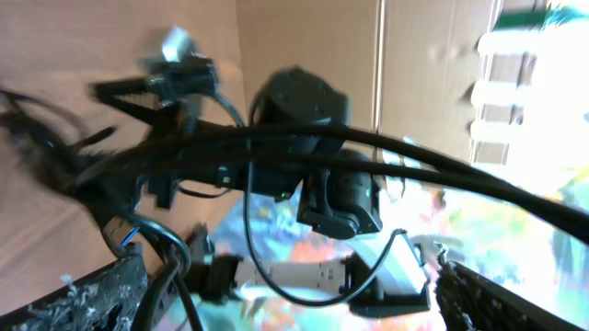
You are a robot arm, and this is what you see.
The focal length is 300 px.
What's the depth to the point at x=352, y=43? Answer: About 89.9 centimetres
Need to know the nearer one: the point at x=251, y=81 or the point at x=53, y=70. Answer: The point at x=53, y=70
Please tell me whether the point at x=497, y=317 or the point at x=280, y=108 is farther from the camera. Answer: The point at x=280, y=108
